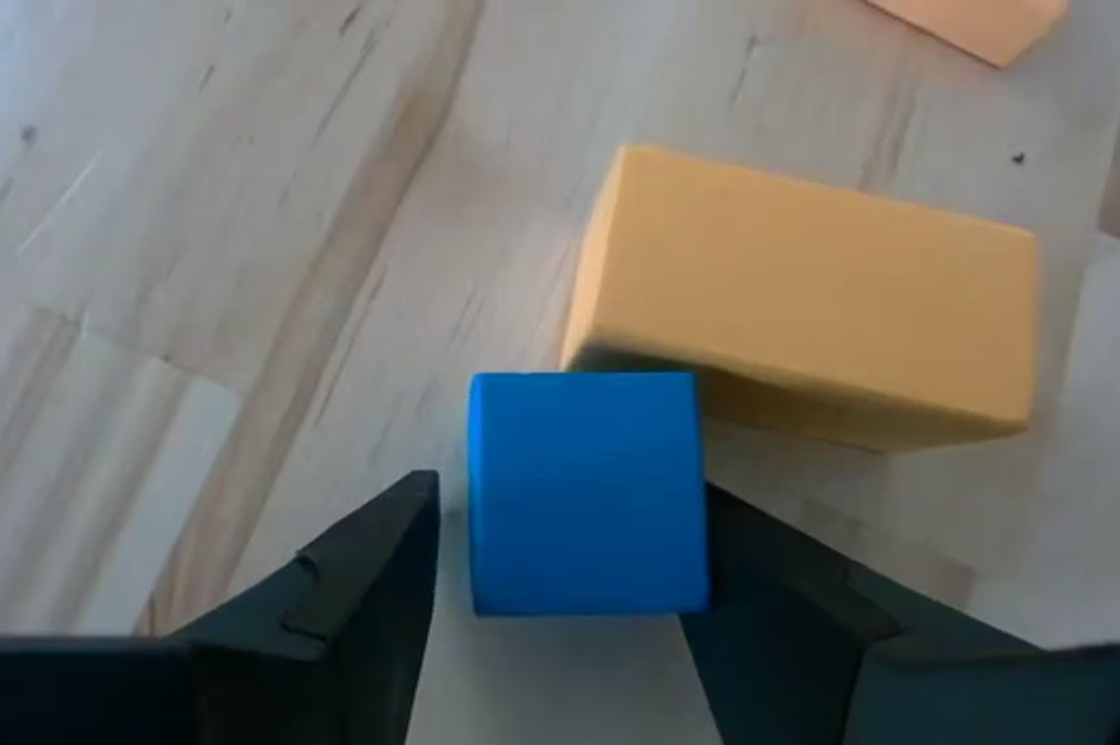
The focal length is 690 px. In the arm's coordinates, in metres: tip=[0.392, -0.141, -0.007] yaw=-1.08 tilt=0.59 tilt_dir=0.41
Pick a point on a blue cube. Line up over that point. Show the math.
Blue cube: pixel (585, 492)
Going straight down, the gripper lands at: (563, 507)
Offset right in the image ≈ -0.001 m
Offset up in the image ≈ 0.000 m
Image right, in the arm's axes = (cos(yaw), sin(yaw)) = (cos(-1.08), sin(-1.08)) = (0.471, -0.882)
Image up, in the arm's axes = (-sin(yaw), cos(yaw)) = (0.882, 0.471)
Move = offset right * image right + offset up * image up = -0.001 * (0.471, -0.882) + 0.000 * (0.882, 0.471) = (0.000, 0.001) m
Goal = tip + move = (0.392, -0.141) + (0.000, 0.001) = (0.392, -0.140) m
Distance to move = sqrt(0.000^2 + 0.001^2) = 0.001 m
Lined up before moving (within 0.02 m)? 0.001 < 0.02, so yes
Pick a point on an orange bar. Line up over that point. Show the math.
Orange bar: pixel (814, 297)
Going straight down, the gripper lands at: (563, 507)
Offset right in the image ≈ 0.031 m
Offset up in the image ≈ 0.026 m
Image right, in the arm's axes = (cos(yaw), sin(yaw)) = (cos(-1.08), sin(-1.08)) = (0.471, -0.882)
Image up, in the arm's axes = (-sin(yaw), cos(yaw)) = (0.882, 0.471)
Move = offset right * image right + offset up * image up = 0.031 * (0.471, -0.882) + 0.026 * (0.882, 0.471) = (0.038, -0.015) m
Goal = tip + move = (0.392, -0.141) + (0.038, -0.015) = (0.430, -0.156) m
Distance to move = sqrt(0.038^2 + (-0.015)^2) = 0.041 m
Lined up before moving (within 0.02 m)? 0.041 >= 0.02, so no
